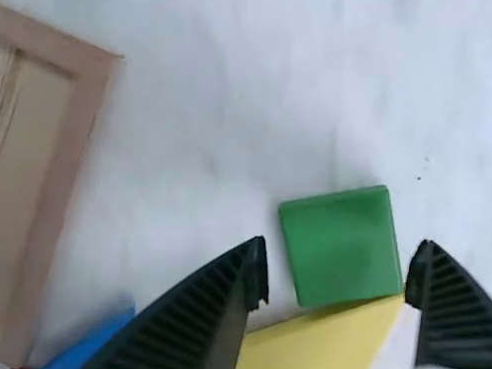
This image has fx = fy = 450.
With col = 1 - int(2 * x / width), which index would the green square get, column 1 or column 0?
column 0
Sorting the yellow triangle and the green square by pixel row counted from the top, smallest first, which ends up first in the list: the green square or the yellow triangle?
the green square
